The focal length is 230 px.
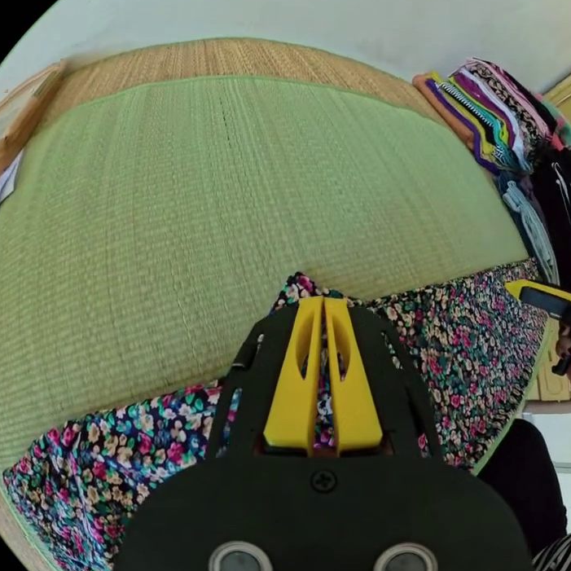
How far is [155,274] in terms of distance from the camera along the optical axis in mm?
168

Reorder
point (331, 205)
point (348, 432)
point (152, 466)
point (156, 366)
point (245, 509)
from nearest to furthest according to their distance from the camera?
point (245, 509) < point (348, 432) < point (152, 466) < point (156, 366) < point (331, 205)

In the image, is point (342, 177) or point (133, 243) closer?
point (133, 243)

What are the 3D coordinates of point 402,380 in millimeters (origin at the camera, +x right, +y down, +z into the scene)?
(41, 34, 70)

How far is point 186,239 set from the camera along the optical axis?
0.182 meters

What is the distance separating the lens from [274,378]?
0.078 metres

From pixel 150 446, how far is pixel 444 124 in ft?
2.681

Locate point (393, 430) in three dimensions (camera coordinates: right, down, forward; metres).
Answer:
(0.031, 0.043, 0.054)

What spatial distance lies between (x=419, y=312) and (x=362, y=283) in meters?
0.065

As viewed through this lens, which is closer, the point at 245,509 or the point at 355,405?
the point at 245,509

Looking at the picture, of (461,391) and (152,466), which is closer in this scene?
(152,466)

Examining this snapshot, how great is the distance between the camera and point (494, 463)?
15.9 cm

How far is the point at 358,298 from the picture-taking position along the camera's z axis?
0.202 m

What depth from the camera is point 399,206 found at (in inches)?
10.23

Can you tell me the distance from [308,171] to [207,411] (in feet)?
0.788

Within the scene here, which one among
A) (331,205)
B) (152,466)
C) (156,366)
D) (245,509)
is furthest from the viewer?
(331,205)

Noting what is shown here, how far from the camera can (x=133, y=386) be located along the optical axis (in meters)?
0.140

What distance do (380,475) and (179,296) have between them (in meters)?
0.168

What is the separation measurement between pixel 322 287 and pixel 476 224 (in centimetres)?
34.7

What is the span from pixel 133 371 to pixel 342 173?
11.00 inches

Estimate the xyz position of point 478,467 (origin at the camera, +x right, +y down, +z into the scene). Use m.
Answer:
(0.214, 0.208, 0.145)

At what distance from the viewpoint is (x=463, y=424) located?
0.544 feet

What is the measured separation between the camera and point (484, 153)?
1.353ft
